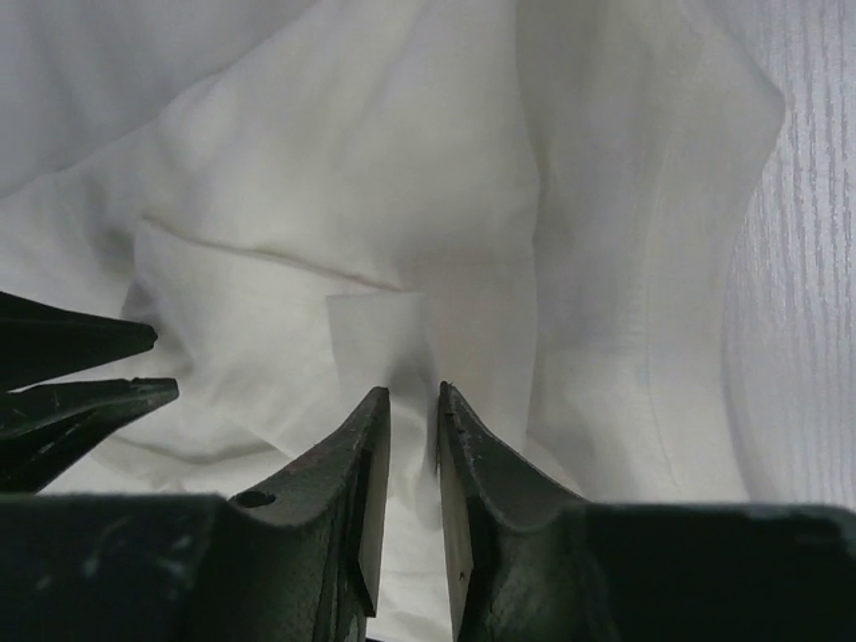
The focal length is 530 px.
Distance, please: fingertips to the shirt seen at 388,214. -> 0.06 metres
